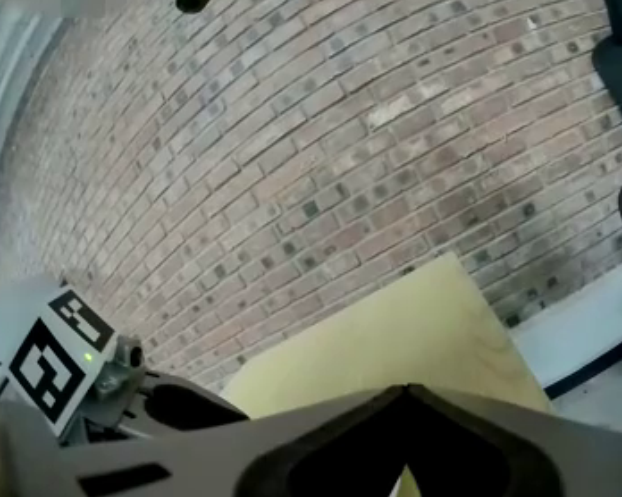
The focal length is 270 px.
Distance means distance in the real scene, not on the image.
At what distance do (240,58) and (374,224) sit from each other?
639 millimetres

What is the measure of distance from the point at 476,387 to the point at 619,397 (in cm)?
92.0

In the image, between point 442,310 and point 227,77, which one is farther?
point 227,77

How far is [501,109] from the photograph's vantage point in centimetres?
53.8

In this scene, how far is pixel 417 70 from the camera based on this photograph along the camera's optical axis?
23.33 inches

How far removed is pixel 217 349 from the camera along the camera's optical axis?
3.409ft

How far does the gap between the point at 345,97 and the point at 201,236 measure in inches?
24.60

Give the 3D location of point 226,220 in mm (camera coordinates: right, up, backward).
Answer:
(-267, 85, -878)

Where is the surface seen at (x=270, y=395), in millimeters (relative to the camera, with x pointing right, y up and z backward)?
(-77, -241, -432)

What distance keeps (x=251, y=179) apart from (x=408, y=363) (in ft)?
2.29

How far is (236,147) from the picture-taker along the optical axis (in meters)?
0.81

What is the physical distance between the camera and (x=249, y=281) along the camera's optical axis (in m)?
0.91

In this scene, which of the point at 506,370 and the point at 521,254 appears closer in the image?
the point at 506,370

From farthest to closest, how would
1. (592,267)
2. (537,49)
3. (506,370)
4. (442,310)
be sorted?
1. (592,267)
2. (537,49)
3. (442,310)
4. (506,370)

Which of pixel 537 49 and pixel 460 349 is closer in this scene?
pixel 460 349

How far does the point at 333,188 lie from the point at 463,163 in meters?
0.36

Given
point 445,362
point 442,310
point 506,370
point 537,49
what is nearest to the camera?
point 506,370

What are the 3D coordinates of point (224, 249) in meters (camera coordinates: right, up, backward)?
(-0.280, -0.003, -0.907)

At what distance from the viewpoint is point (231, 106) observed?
0.79 m

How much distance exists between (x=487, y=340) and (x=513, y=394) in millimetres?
75

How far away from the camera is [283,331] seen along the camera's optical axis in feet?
3.01

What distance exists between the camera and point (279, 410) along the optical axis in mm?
363

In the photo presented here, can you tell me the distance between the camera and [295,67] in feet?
2.29
